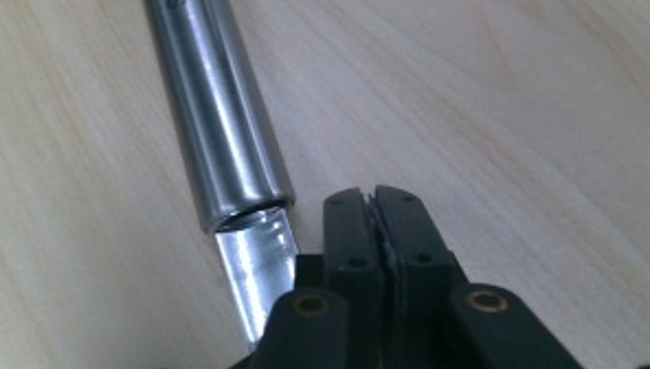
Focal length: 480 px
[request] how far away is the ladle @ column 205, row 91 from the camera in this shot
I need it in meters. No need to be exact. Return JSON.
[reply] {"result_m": 0.11}
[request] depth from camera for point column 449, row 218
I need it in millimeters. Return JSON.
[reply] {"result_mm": 113}
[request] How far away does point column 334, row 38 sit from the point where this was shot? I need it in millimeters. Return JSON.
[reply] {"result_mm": 132}
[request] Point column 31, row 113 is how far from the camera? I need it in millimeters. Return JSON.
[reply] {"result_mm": 131}
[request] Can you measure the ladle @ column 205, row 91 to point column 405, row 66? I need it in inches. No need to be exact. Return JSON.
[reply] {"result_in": 2}
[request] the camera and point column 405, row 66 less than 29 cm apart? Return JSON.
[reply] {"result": true}
